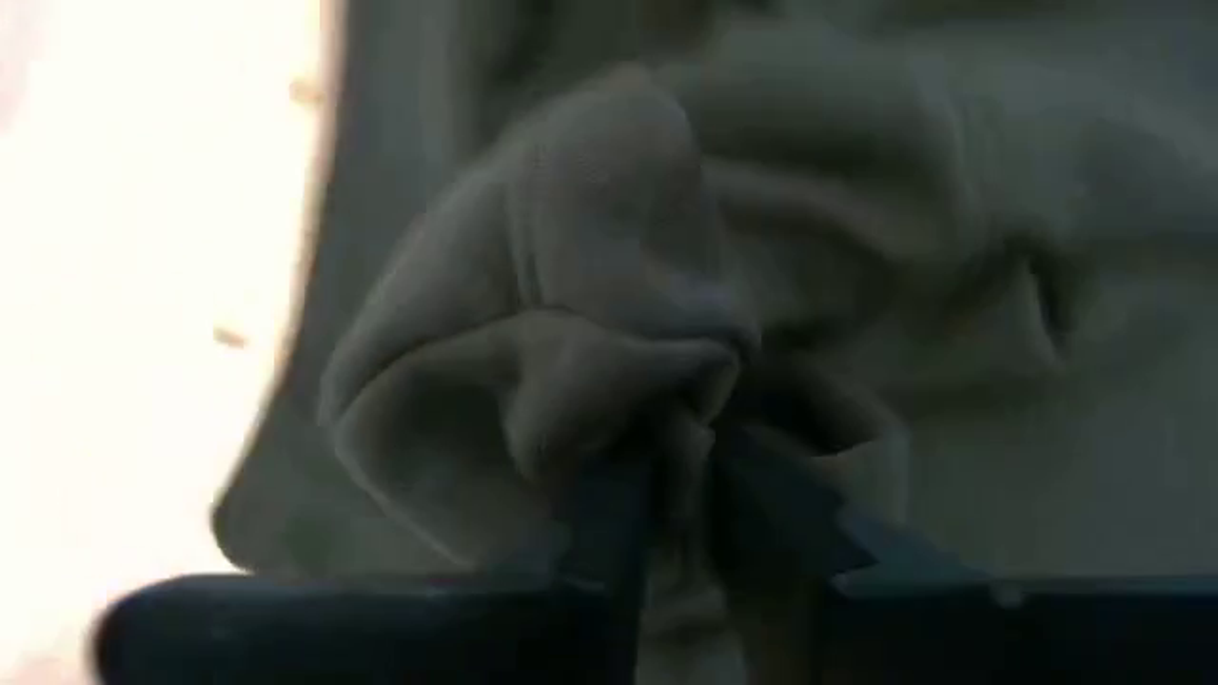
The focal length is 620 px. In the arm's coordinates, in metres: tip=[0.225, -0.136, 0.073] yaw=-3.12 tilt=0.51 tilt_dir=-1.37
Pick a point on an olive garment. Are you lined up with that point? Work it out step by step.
Olive garment: pixel (665, 411)
Where the gripper would land: (671, 456)
Error right in the image: about -0.001 m
Error up in the image: about 0.007 m
Image right, in the arm's axes = (cos(yaw), sin(yaw)) = (cos(-3.12), sin(-3.12)) = (-1.000, -0.022)
Image up, in the arm's axes = (-sin(yaw), cos(yaw)) = (0.022, -1.000)
Move = error right * image right + error up * image up = -0.001 * (-1.000, -0.022) + 0.007 * (0.022, -1.000) = (0.001, -0.007) m
New position = tip + move = (0.225, -0.136) + (0.001, -0.007) = (0.226, -0.143) m
Distance to move = sqrt(0.001^2 + (-0.007)^2) = 0.007 m
Lined up (within 0.02 m)? 0.007 < 0.02, so yes
